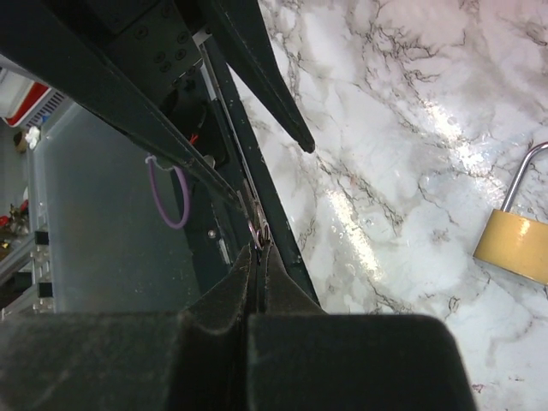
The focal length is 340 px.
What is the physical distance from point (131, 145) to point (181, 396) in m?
0.639

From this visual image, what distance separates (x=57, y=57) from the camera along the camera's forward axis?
11.0cm

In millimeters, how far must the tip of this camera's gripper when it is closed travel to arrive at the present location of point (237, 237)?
297

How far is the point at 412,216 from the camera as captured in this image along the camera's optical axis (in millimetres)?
330

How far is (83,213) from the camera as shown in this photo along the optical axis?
2.167ft

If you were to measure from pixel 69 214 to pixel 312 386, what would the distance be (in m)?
0.787

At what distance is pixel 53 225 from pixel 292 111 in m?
0.752

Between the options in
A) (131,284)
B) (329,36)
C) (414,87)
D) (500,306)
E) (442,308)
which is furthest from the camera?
(131,284)

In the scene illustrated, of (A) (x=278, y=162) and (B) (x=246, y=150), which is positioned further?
(B) (x=246, y=150)

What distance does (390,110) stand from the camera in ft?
1.182

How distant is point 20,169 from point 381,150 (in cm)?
280.7

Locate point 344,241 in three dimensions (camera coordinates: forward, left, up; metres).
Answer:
(0.363, -0.074, -0.036)

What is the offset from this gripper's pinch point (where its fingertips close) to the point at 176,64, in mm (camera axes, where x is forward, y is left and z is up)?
(23, 45, 93)

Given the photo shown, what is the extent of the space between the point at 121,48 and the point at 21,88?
2.022 meters

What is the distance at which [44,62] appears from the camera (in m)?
0.109

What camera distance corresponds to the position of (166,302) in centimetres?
49.2

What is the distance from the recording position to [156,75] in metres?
0.168

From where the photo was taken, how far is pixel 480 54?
0.321m

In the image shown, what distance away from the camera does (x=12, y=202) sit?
219.5 cm

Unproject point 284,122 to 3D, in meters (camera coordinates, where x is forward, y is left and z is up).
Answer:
(0.162, -0.004, 0.041)

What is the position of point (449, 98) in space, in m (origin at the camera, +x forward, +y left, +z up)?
(0.329, -0.172, 0.107)

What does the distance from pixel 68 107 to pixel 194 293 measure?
0.600 m

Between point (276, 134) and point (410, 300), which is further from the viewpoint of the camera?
point (276, 134)

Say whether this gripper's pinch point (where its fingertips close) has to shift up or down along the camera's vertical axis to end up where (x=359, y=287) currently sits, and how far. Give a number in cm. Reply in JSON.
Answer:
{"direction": "down", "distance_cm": 6.3}

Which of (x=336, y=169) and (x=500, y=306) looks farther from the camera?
(x=336, y=169)

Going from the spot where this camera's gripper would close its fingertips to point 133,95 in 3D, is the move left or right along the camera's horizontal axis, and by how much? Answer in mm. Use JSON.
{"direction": "left", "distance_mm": 49}

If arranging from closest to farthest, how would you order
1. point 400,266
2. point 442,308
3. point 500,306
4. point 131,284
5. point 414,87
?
point 500,306, point 442,308, point 400,266, point 414,87, point 131,284
